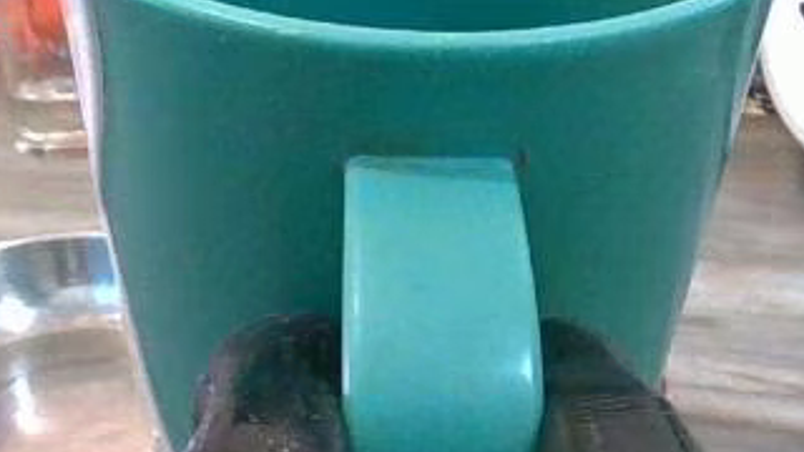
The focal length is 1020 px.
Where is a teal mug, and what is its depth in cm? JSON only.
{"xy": [423, 64], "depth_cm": 8.2}
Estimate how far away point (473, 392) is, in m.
0.074
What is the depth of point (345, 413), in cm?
7.5
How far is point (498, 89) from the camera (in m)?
0.084
